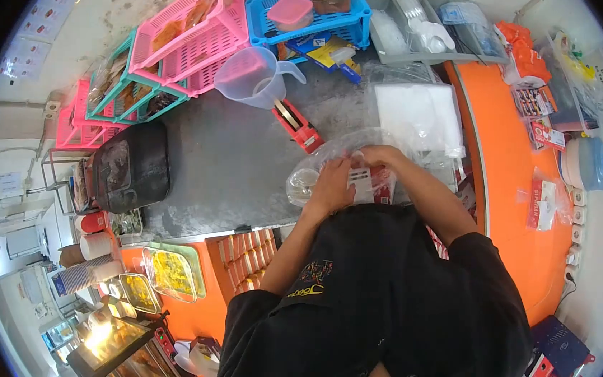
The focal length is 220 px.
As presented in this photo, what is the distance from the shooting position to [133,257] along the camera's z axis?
0.838 metres

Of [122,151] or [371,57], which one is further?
[122,151]

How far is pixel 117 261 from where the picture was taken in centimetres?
87.9

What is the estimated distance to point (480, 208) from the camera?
544 millimetres

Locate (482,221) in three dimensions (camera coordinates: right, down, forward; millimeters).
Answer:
(590, 98, 536)

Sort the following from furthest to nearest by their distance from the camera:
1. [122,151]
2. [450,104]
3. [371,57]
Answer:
[122,151]
[371,57]
[450,104]

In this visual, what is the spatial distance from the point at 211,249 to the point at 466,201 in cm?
112.0

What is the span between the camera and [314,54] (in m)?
0.537

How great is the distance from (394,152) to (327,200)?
186mm

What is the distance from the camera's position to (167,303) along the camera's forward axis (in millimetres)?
831

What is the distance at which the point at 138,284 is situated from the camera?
86.1 centimetres

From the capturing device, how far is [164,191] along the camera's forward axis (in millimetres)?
755

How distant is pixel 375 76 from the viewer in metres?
0.571

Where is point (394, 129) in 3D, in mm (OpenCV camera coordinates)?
(259, -169, 568)

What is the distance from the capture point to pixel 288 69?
48.9cm

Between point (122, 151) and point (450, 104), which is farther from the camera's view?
point (122, 151)

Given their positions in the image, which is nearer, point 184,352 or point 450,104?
point 450,104

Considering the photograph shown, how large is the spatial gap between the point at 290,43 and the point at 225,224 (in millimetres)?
619

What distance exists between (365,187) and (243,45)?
490mm

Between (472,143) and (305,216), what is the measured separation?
59.7cm

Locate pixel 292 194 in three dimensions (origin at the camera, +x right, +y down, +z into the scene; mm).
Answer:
(-23, 14, 546)

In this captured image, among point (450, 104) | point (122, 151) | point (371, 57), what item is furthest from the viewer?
point (122, 151)

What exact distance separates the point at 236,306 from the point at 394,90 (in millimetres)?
671
